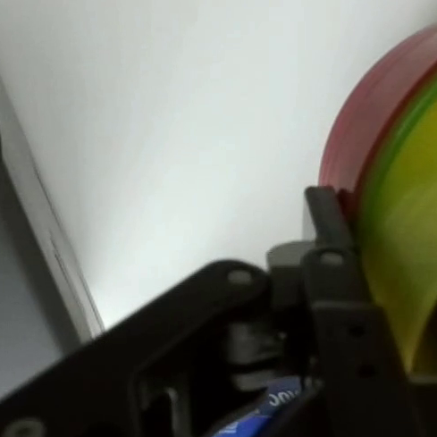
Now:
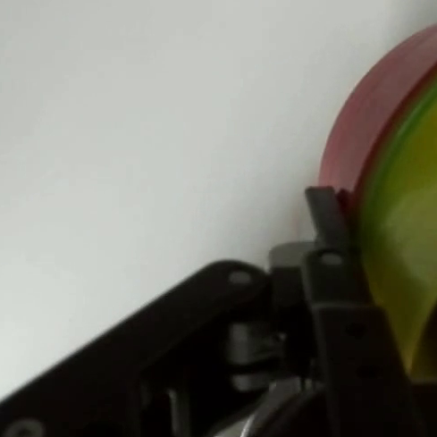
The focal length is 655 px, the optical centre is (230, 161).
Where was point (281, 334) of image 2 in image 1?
on the gripper
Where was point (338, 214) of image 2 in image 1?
on the gripper
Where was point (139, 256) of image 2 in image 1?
[294, 105]
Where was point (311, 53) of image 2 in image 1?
out of view
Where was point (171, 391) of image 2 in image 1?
on the gripper
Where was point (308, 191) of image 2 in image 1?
on the gripper
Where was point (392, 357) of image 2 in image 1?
on the gripper
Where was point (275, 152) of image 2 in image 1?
[393, 1]
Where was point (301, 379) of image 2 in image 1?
on the gripper
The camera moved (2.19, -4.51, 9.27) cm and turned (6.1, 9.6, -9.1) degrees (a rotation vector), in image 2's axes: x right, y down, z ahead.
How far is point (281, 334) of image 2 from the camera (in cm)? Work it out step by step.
Same point in image 1: it moves with the camera, so can't triangulate
Depth by eye ≈ 12.3 cm
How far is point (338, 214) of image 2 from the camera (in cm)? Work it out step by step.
Same point in image 1: it moves with the camera, so can't triangulate
Depth by eye ≈ 15.2 cm
